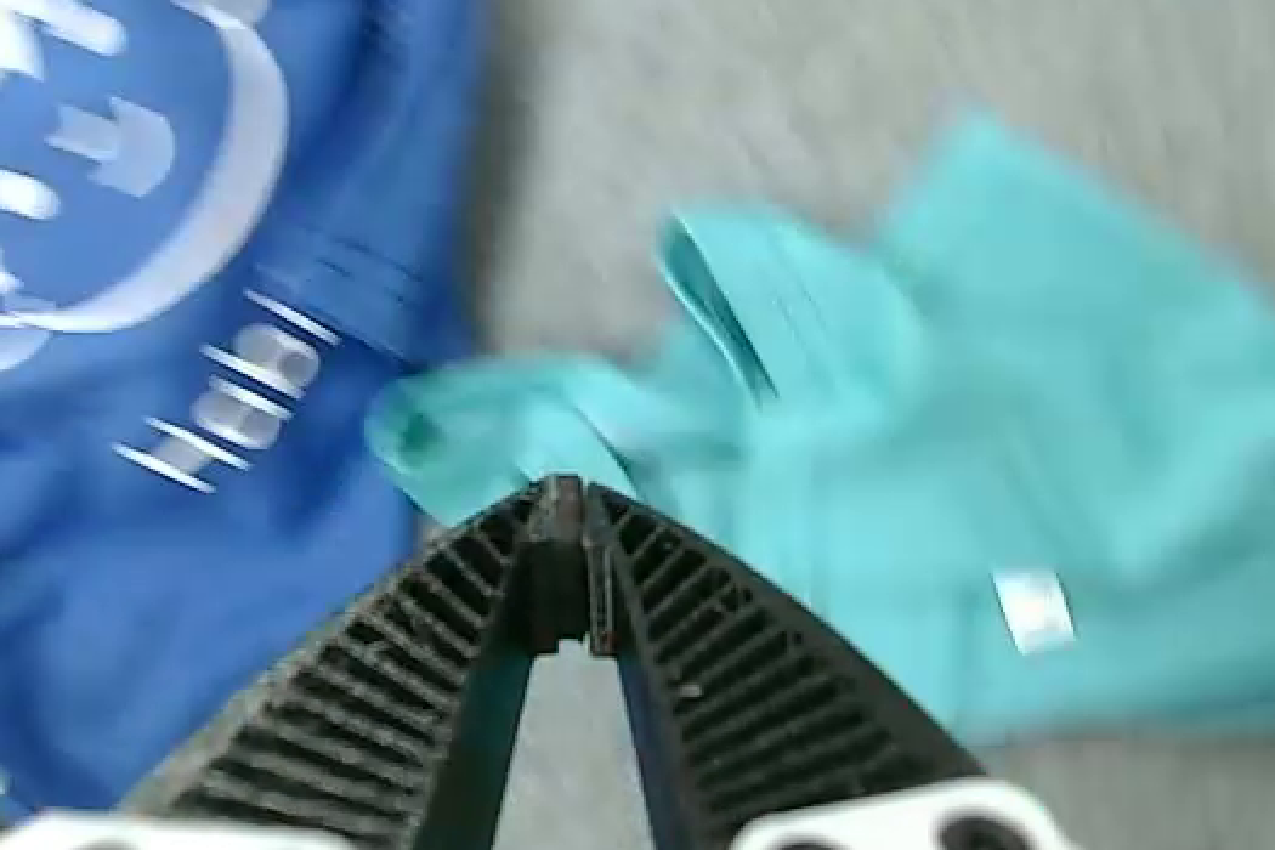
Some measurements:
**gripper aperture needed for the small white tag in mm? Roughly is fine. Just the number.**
16

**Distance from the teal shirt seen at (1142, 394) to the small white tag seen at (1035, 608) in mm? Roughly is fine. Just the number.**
60

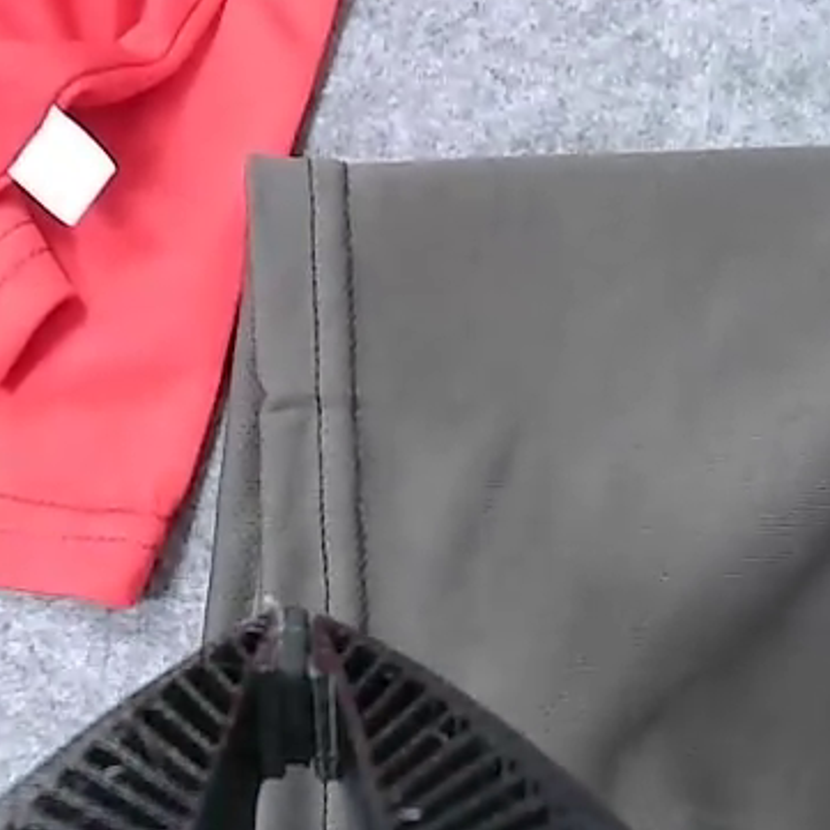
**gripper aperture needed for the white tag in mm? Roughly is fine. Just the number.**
16

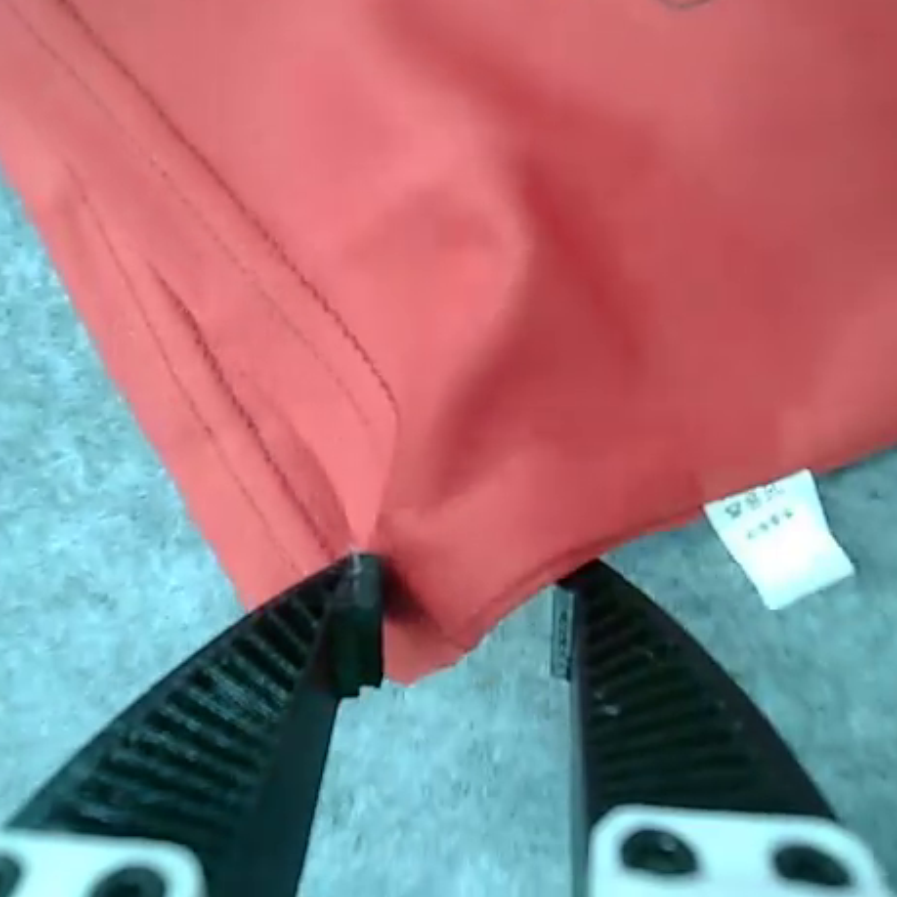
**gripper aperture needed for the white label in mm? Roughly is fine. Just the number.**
15

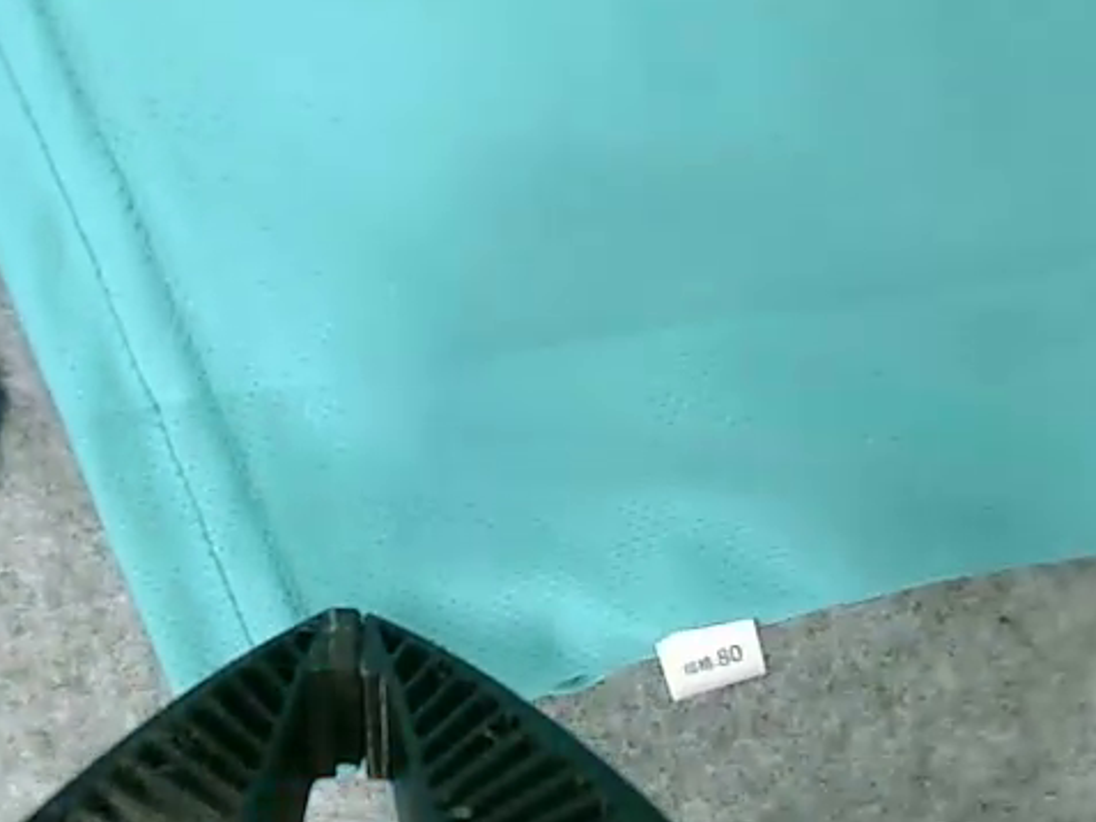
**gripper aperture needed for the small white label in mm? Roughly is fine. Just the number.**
15

